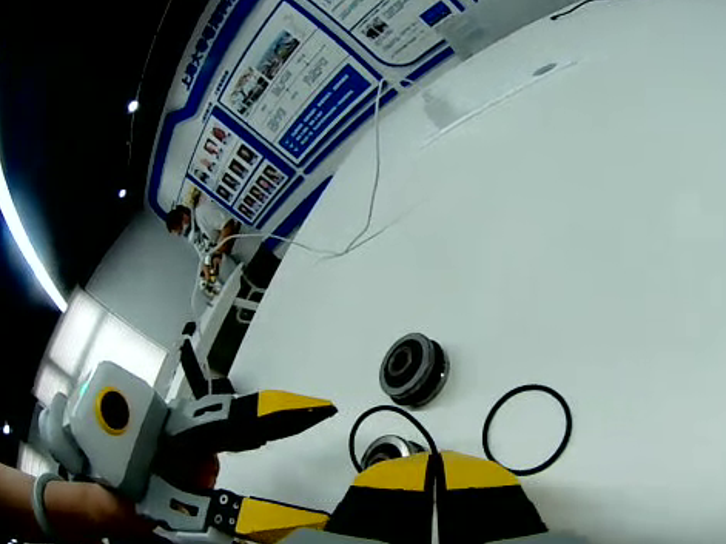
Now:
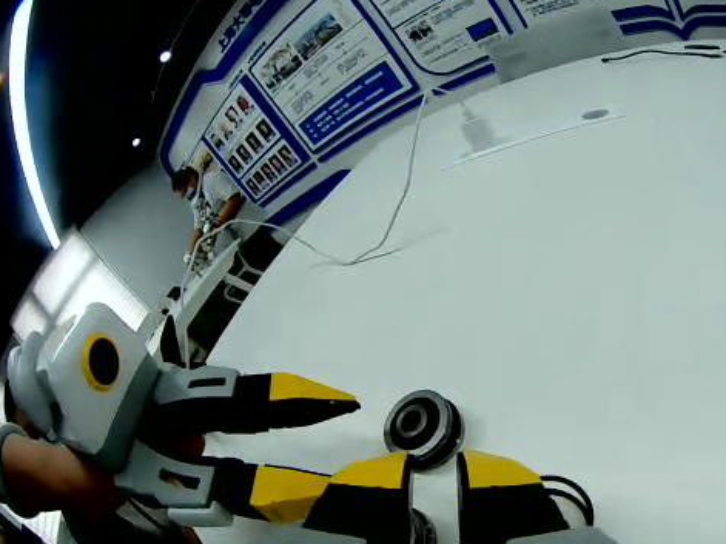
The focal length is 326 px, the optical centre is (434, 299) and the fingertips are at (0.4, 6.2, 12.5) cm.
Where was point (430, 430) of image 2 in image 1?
[416, 364]
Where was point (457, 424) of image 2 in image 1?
[440, 356]
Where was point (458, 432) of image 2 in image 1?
[443, 363]
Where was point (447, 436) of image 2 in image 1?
[433, 366]
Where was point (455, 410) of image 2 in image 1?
[439, 347]
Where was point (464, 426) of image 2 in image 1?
[449, 360]
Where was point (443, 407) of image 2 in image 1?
[426, 345]
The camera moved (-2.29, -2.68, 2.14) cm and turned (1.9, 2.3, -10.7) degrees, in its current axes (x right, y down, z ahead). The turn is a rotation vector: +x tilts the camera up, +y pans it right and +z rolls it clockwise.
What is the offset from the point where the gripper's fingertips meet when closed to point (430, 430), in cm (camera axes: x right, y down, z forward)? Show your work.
In image 1: (416, 364)
Lens distortion: too large to triangulate
Depth by eye ≈ 15.7 cm
Right of the camera ≈ -0.2 cm
Down from the camera ≈ 6.7 cm
Offset = (right, down, depth) - fingertips = (-0.2, 6.7, 15.7) - (0.4, 6.2, 12.5) = (-0.6, 0.5, 3.2) cm
Between the fingers? no
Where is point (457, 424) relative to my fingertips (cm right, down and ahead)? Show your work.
In image 1: (440, 356)
Lens distortion: too large to triangulate
Depth by eye ≈ 16.3 cm
Right of the camera ≈ 1.2 cm
Down from the camera ≈ 6.6 cm
Offset = (right, down, depth) - fingertips = (1.2, 6.6, 16.3) - (0.4, 6.2, 12.5) = (0.8, 0.4, 3.8) cm
Between the fingers? no
